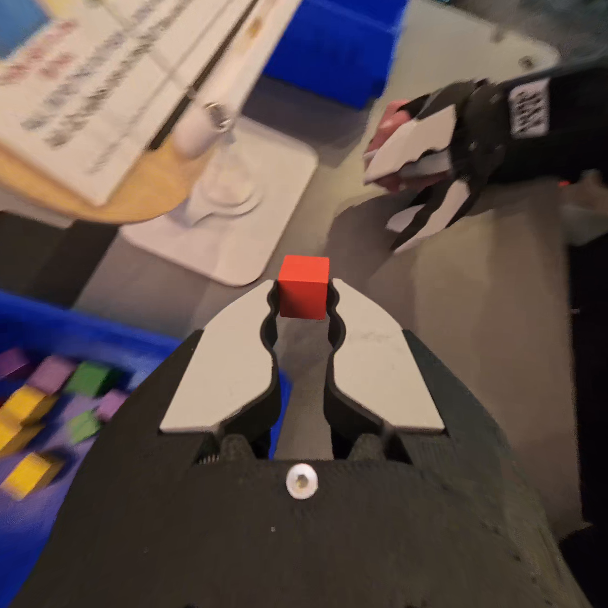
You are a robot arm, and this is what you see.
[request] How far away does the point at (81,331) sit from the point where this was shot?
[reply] About 7.8 in from the camera.
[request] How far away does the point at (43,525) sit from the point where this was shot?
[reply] About 8.0 in from the camera.
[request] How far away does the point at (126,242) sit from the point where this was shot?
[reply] About 11.2 in from the camera.
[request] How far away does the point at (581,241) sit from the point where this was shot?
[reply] About 16.0 in from the camera.
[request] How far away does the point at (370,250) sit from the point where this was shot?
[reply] About 12.9 in from the camera.
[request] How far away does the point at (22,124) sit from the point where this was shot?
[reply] About 3.6 in from the camera.
